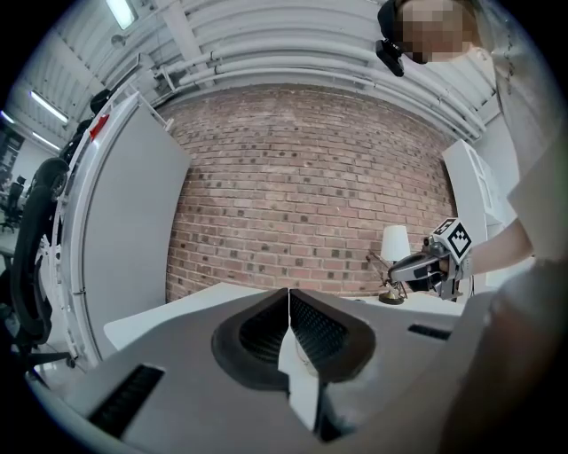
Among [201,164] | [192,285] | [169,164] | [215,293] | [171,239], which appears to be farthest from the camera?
[201,164]

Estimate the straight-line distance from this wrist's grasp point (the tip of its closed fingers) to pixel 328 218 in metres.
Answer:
0.66

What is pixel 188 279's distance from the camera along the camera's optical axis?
0.68 meters

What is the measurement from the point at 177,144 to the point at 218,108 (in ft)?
2.21

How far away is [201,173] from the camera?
2.607ft

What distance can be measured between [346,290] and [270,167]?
83.7 cm

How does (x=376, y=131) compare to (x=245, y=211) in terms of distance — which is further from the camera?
(x=376, y=131)

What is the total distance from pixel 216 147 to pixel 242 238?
701 mm

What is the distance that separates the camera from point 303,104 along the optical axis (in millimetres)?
881

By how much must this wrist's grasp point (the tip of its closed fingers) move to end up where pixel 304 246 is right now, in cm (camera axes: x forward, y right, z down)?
(58.5, 9.8, 5.6)

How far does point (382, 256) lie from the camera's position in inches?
22.45

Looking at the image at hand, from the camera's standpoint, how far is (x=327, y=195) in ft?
2.42

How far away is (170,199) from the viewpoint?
63.4 cm

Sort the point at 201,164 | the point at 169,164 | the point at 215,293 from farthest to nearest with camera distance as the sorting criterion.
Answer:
1. the point at 201,164
2. the point at 169,164
3. the point at 215,293

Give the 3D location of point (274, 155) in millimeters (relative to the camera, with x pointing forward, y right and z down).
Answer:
(793, -64, -444)

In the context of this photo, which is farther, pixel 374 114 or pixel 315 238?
pixel 374 114

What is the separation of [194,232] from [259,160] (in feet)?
1.97

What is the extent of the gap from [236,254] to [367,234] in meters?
0.74

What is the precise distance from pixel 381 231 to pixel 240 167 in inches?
37.18

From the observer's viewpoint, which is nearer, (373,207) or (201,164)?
(373,207)

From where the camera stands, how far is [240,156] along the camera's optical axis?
0.80m

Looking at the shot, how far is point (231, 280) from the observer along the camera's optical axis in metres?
0.67

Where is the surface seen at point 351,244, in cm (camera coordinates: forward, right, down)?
(68.7, 36.3, 10.4)

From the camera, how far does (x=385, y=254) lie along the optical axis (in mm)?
557

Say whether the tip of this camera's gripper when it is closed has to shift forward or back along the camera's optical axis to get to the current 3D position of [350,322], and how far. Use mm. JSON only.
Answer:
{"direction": "back", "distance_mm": 60}

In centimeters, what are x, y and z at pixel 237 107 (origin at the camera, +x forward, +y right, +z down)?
(90.0, -41.0, -102.0)

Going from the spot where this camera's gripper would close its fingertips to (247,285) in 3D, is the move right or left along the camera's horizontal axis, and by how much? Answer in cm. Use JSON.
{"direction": "left", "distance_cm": 20.9}
